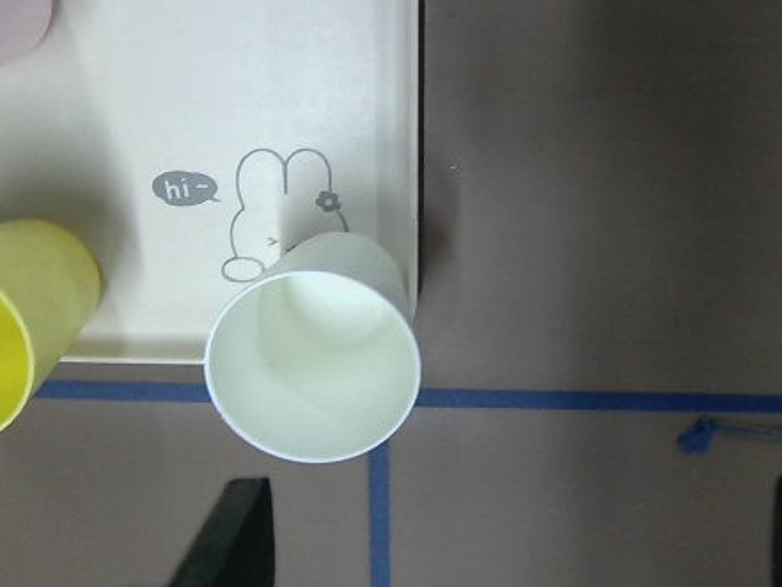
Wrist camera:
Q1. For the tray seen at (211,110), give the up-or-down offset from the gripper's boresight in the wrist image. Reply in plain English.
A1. Estimate: 2.9 inches up.

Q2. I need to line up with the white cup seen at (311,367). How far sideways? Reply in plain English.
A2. Roughly 3.2 inches left.

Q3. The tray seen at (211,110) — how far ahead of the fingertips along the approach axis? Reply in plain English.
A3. Something like 8.1 inches.

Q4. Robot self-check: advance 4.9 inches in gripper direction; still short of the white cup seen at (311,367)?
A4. yes

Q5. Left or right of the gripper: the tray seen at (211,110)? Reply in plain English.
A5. For the tray seen at (211,110), it's left.

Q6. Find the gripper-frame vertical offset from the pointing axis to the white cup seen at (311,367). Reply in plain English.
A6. Shift 1.5 inches down.

